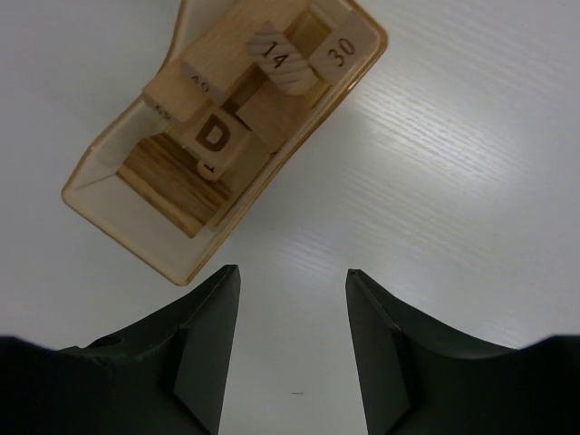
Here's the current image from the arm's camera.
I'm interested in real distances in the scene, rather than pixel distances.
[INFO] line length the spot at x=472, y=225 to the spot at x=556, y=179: 0.056 meters
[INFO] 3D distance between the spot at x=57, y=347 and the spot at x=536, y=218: 0.384 meters
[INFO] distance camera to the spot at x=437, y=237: 0.239 meters
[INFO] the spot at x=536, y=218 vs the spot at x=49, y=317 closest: the spot at x=536, y=218
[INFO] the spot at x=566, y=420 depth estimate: 0.032 meters
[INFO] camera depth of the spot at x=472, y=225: 0.234 meters
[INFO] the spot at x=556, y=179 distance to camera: 0.219 meters
